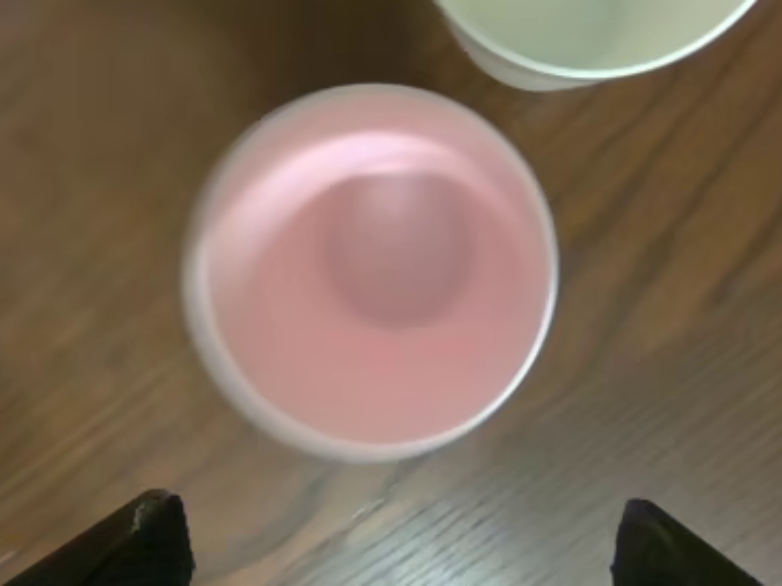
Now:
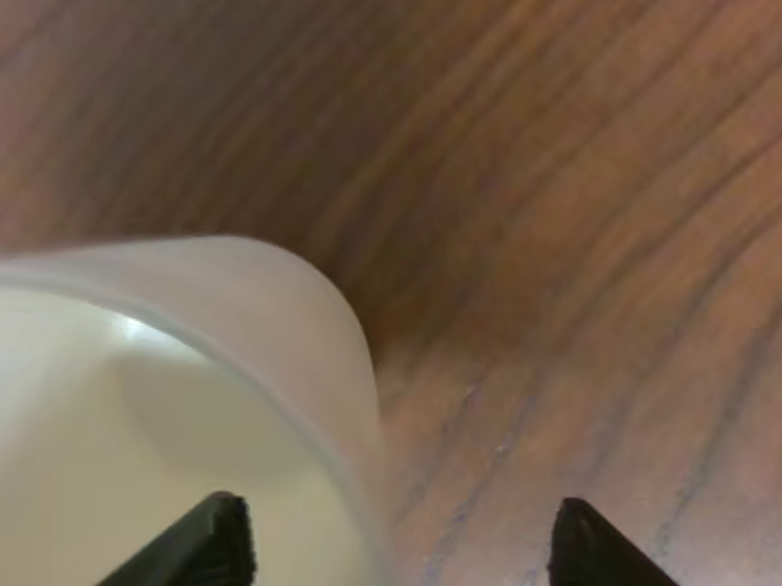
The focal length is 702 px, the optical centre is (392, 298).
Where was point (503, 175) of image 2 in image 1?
out of view
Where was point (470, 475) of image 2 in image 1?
[686, 102]
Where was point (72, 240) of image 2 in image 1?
out of view
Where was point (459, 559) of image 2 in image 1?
[667, 159]
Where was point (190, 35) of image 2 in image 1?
out of view
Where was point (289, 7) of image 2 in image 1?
out of view
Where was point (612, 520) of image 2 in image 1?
on the gripper
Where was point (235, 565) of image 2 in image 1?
on the gripper
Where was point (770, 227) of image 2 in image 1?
out of view
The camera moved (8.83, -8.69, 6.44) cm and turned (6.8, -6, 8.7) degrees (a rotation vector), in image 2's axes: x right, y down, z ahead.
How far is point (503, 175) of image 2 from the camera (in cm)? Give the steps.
Match in image 1: out of view, so can't triangulate
Estimated depth ≈ 14.3 cm
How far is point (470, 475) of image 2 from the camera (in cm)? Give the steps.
Match in image 1: (686, 102)
Lens distortion: small
Without the rotation = (686, 102) rotated by (-6.8, 6, -8.7) degrees = (738, 134)
Parallax in y = 134 - 475 = -341 px
Pixels from centre = 134 - 298 = -164 px
Depth = (focal length * move down - pixels from centre * move ahead) / parallax = (702 * (-8.69) - (-164) * 6.44) / (-341) = (-6100.38 - (-1056.16)) / (-341) = -5044.22 / (-341) = 14.8 cm
